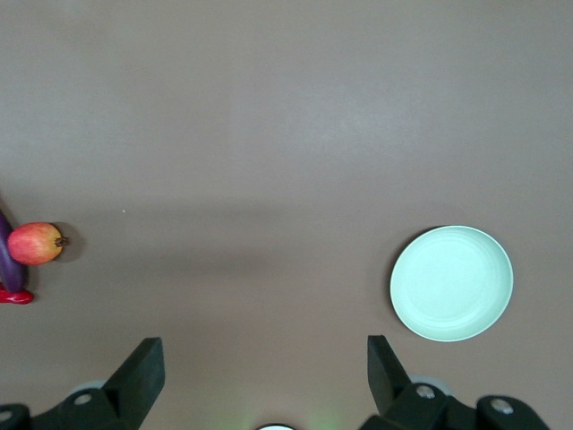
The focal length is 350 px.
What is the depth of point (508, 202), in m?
0.629
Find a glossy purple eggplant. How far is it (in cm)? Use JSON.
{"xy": [12, 272], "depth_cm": 62.7}
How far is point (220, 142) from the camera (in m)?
0.626
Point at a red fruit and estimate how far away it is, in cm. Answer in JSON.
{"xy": [37, 242], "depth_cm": 60.2}
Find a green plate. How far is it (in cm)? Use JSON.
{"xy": [452, 275], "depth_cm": 64.9}
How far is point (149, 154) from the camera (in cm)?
63.3
